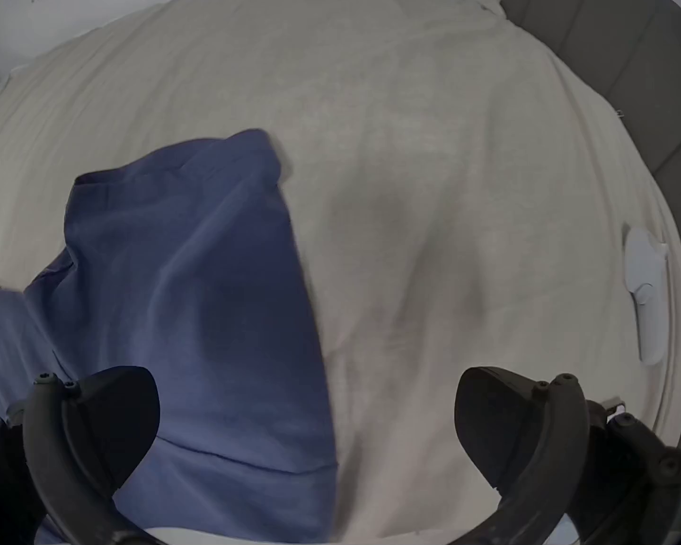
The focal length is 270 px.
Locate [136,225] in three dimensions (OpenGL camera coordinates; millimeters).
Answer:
(-152, 32, -160)

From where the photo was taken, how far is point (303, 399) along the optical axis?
12.4cm

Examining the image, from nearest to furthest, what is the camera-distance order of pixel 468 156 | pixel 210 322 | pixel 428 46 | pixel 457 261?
pixel 210 322 → pixel 457 261 → pixel 468 156 → pixel 428 46

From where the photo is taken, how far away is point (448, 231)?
15.5cm

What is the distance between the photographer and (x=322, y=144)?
0.168 m

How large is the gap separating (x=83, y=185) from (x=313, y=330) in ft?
0.728

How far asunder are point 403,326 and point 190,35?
0.439m

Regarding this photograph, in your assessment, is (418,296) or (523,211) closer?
(418,296)

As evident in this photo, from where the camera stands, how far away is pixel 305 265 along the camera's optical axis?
0.143 metres

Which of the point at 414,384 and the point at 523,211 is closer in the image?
the point at 414,384

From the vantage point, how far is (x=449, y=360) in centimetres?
13.4

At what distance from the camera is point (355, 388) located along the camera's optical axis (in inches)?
5.02

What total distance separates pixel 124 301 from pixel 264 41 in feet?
0.998

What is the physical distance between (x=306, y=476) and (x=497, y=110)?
312 mm

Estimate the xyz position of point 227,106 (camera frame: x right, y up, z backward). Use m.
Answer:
(-0.090, 0.135, -0.178)

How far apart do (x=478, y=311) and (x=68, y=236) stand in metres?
0.291

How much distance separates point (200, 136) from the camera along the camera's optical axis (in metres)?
0.166

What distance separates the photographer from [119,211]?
5.92 inches

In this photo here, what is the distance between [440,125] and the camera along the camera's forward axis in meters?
0.181

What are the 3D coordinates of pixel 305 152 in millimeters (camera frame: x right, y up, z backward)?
(-22, 79, -166)

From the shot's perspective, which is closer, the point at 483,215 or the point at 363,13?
the point at 483,215

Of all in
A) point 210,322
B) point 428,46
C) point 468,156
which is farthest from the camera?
point 428,46

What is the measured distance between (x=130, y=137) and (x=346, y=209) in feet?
0.655
